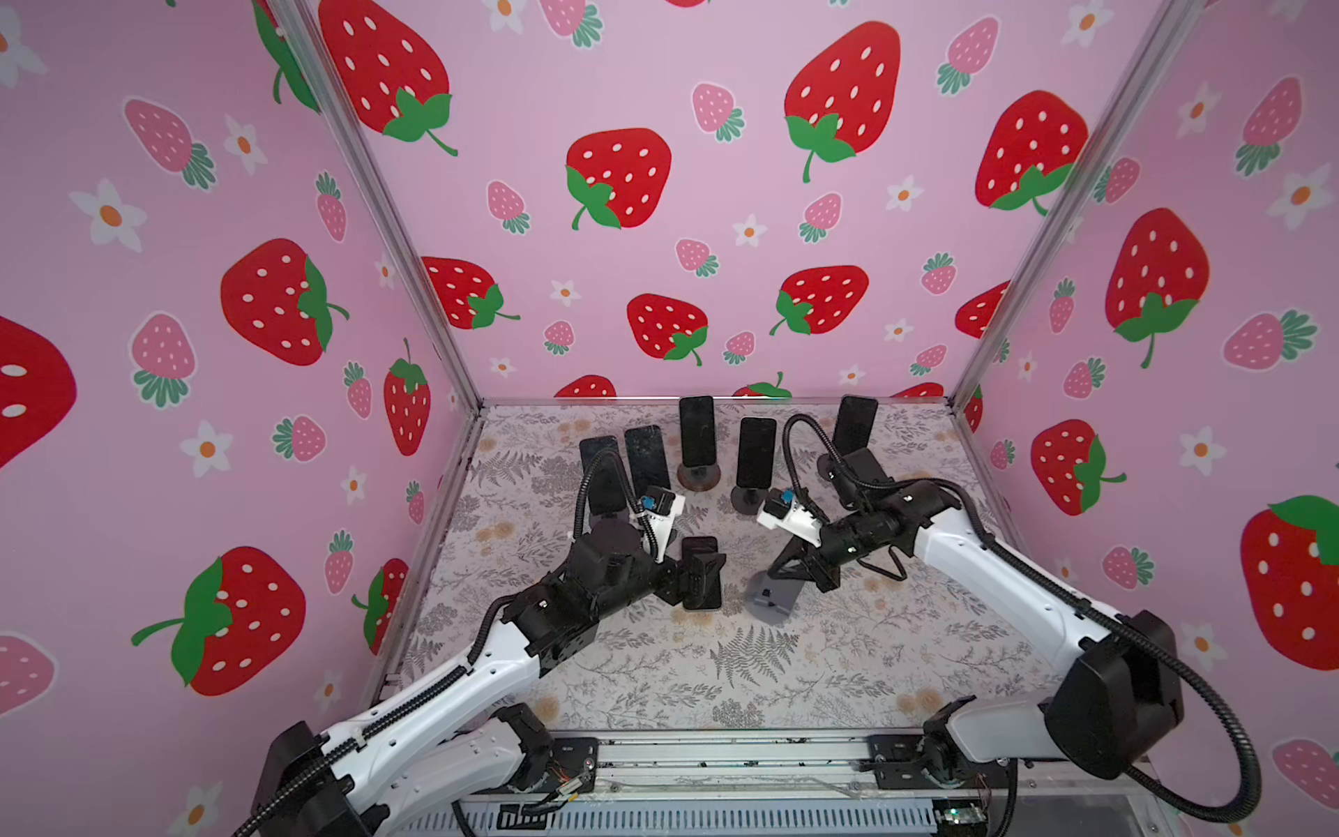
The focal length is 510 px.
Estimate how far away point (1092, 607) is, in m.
0.452
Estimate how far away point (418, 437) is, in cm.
104.4
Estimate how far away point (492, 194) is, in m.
0.900
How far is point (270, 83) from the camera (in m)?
0.677
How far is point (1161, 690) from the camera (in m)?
0.428
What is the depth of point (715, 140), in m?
0.834
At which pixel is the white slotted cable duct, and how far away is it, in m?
(914, 819), 0.717 m
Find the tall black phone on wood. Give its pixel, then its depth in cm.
(698, 437), 100.8 cm
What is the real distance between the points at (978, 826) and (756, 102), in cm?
111.7
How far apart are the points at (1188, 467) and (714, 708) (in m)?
0.753
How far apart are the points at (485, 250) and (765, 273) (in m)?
0.543
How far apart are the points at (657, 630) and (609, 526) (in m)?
0.381
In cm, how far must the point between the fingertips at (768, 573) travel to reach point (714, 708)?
24.1
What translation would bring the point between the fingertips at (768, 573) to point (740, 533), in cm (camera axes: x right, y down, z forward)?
-1.7, -2.0, 24.1
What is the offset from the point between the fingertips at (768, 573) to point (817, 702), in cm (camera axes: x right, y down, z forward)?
8.7, 22.0, 5.3
